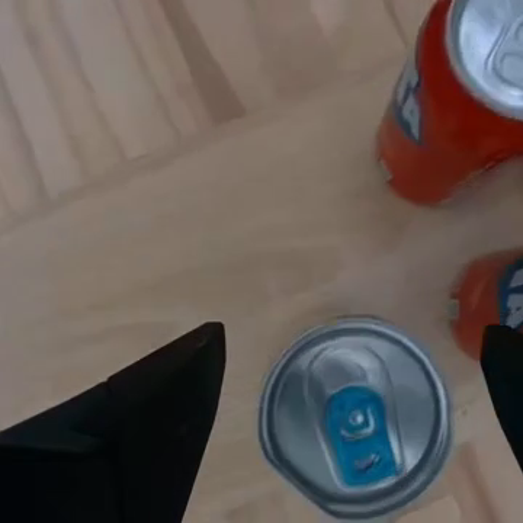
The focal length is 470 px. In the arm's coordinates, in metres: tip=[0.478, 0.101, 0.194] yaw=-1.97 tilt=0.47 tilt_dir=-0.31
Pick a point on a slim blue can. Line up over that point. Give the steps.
Slim blue can: at (353, 416)
Spot straight below the gripper: (358, 344)
Gap right in the picture ≈ -0.001 m
Gap up in the picture ≈ -0.019 m
Picture right, in the arm's axes = (cos(yaw), sin(yaw)) = (cos(-1.97), sin(-1.97)) = (-0.389, -0.921)
Picture up, in the arm's axes = (-sin(yaw), cos(yaw)) = (0.921, -0.389)
Move = gap right * picture right + gap up * picture up = -0.001 * (-0.389, -0.921) + (-0.019) * (0.921, -0.389) = (-0.017, 0.008) m
Goal = tip + move = (0.478, 0.101) + (-0.017, 0.008) = (0.461, 0.109) m
Distance to move = sqrt((-0.017)^2 + 0.008^2) = 0.019 m
Lined up to begin with (within 0.02 m)? 0.019 < 0.02, so yes
